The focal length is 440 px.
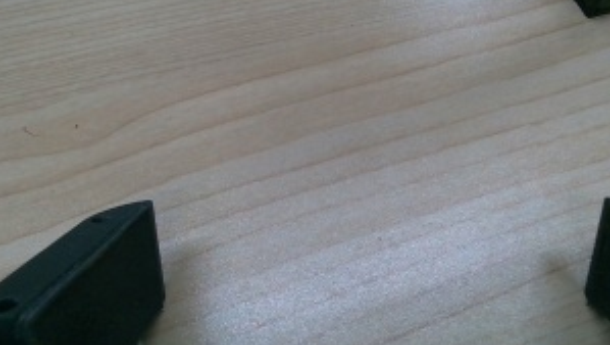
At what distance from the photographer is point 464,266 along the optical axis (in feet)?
0.304

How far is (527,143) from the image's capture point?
108 mm

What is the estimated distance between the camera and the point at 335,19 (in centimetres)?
12.9

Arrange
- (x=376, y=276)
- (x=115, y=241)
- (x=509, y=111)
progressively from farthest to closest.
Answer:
1. (x=509, y=111)
2. (x=376, y=276)
3. (x=115, y=241)

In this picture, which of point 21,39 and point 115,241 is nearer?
point 115,241

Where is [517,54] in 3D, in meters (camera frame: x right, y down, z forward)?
(0.060, -0.033, 0.122)

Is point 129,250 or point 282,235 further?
point 282,235

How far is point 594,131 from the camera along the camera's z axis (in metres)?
0.109

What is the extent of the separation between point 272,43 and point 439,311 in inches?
3.24

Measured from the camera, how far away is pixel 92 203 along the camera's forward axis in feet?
0.332

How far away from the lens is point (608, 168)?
10.4cm

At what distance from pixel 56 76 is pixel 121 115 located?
0.023 m

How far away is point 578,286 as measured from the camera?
0.295 ft

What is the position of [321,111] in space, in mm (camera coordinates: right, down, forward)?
(4, -15, 113)

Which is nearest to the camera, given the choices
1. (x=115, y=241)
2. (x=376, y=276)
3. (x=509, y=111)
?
(x=115, y=241)

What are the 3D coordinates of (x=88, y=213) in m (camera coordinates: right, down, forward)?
(-0.048, 0.009, 0.100)

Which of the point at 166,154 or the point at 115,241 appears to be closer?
the point at 115,241

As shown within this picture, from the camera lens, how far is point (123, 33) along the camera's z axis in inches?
5.00

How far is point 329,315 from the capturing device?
8.8 cm

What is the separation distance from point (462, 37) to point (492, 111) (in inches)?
1.02

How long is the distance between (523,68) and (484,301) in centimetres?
6.7

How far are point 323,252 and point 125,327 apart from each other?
0.041 metres
